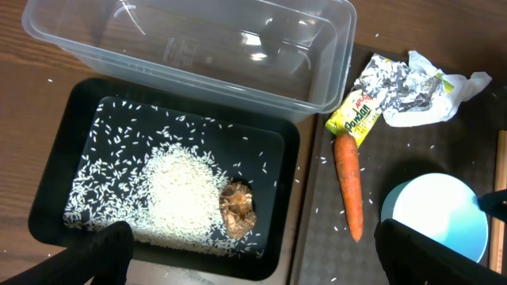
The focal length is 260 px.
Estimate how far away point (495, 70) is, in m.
0.39
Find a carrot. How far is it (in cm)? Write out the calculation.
Location: (345, 146)
Edge pixels: (343, 134), (356, 241)
Size in pixels = sqrt((356 - 343)**2 + (241 - 134)**2) = 108 px
Real size ~ 13.5 cm
Depth = focal length * real size / size in pixels = 260 * 13.5 / 108 = 32.5 cm
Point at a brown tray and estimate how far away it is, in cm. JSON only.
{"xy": [398, 157], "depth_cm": 35.5}
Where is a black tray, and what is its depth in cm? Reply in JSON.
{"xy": [272, 133], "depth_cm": 34.3}
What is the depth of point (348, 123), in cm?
34.5
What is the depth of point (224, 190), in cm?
32.5
